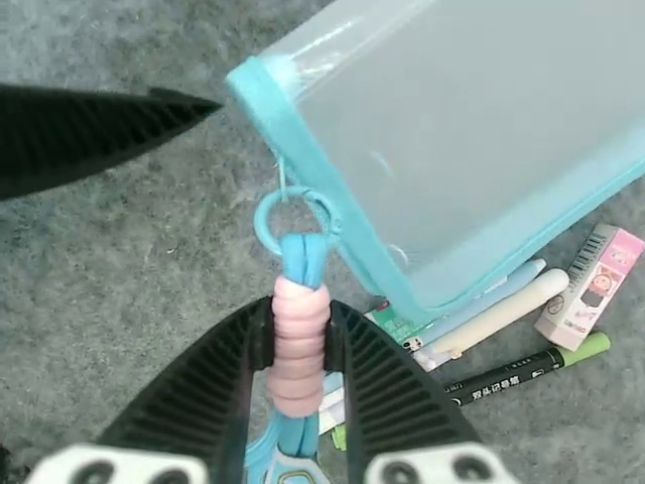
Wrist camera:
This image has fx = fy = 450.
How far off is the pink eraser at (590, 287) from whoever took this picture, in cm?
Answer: 21.1 cm
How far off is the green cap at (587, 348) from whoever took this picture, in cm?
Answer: 22.4 cm
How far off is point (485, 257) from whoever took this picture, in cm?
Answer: 21.0 cm
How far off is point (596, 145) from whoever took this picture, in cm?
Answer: 20.6 cm
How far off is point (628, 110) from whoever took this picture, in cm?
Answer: 20.5 cm
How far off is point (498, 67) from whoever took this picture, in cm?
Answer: 19.5 cm
